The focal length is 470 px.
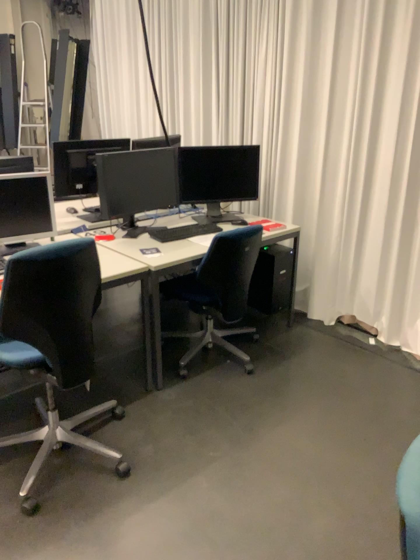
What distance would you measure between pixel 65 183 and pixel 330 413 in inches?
84.3

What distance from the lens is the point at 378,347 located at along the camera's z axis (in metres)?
3.05

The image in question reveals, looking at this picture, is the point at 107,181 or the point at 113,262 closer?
the point at 113,262

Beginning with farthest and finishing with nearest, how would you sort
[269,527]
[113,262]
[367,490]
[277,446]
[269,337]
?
1. [269,337]
2. [113,262]
3. [277,446]
4. [367,490]
5. [269,527]

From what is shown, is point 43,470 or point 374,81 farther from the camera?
point 374,81

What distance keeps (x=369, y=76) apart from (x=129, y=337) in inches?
86.7

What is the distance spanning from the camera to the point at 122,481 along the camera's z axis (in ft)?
6.40

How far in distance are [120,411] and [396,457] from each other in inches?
52.1

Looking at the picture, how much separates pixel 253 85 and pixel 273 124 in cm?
31

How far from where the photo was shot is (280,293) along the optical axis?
3182mm

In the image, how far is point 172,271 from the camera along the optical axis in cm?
255

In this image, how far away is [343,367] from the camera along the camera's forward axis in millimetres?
2824

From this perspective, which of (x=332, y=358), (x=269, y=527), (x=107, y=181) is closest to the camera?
(x=269, y=527)

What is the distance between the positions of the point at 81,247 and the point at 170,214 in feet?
4.99

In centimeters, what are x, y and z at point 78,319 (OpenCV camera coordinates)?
(-49, 17, 177)

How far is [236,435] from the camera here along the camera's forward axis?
7.32 feet

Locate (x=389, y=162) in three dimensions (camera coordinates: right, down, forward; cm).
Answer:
(104, -65, 271)

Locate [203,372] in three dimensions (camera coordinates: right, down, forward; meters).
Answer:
(-0.03, 0.58, 2.77)

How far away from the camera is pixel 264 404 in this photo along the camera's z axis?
97.0 inches

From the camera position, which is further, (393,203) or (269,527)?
(393,203)

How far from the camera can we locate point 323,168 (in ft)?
10.1

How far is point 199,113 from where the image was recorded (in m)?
3.86

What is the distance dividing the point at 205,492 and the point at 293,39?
271 cm
